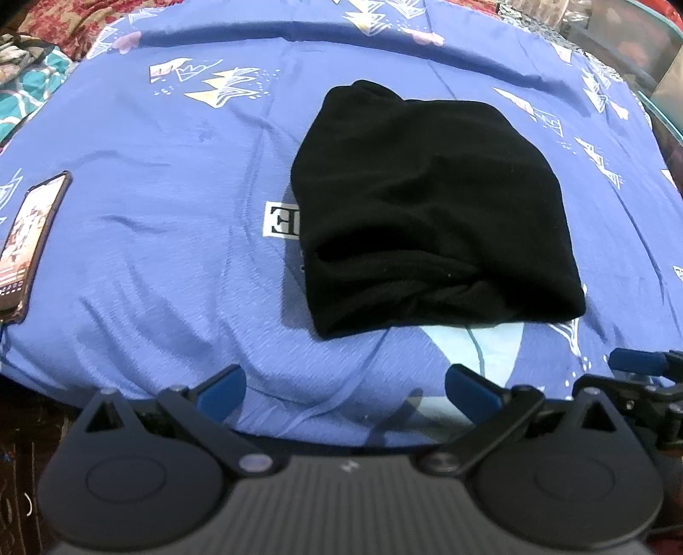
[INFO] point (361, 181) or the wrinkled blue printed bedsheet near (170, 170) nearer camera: Point (361, 181).
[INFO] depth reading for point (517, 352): 19.7 cm.
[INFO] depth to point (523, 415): 7.5 cm.
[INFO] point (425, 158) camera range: 18.2 cm.
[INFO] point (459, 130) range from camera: 21.1 cm.
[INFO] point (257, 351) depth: 17.4 cm.
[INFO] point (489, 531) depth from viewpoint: 3.8 cm.
